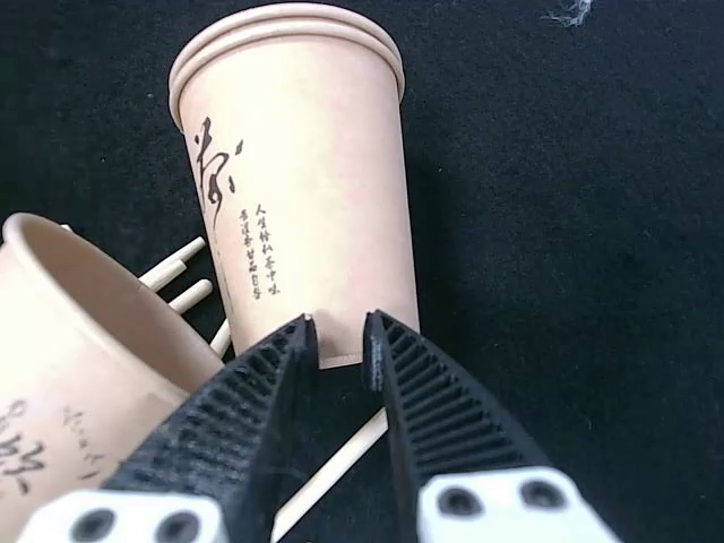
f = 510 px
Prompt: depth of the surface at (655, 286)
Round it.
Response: Close to 19 cm.

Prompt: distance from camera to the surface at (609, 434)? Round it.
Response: Somewhere near 17 cm.

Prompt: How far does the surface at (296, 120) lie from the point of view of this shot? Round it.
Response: I'd estimate 13 cm.

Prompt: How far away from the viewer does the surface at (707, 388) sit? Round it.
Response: Maybe 17 cm.

